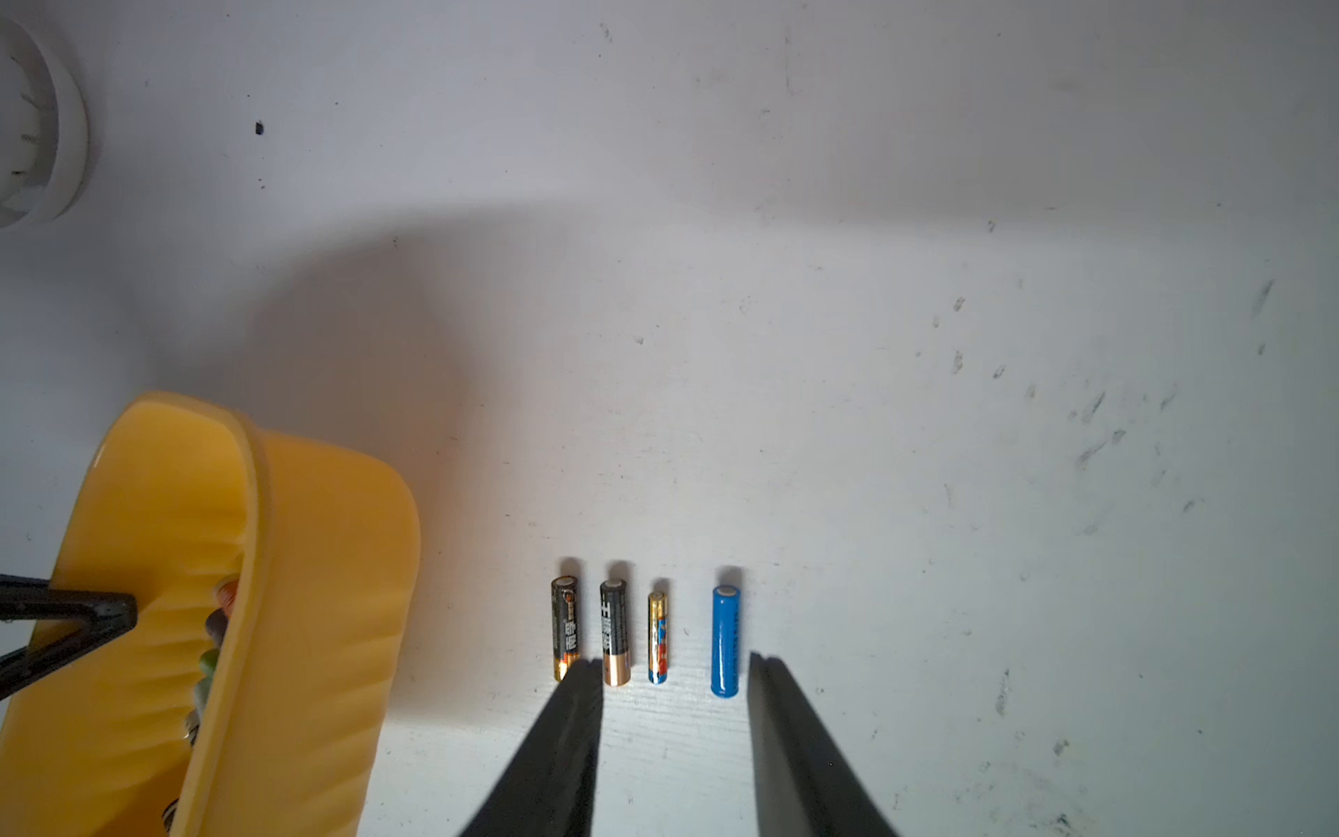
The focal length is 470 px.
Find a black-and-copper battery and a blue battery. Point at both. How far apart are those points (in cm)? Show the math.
Black-and-copper battery: pixel (616, 588), depth ≈ 23.7 cm
Blue battery: pixel (727, 594), depth ≈ 22.7 cm
Offset across the image ≈ 5.5 cm
Depth offset = 23.7 − 22.7 = 1.0 cm
Straight-line distance = √(offset across the image² + depth offset²) = √(5.5² + 1.0²) = 5.6 cm
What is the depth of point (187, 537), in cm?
23.5
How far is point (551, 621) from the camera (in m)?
0.254
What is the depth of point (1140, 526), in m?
0.205
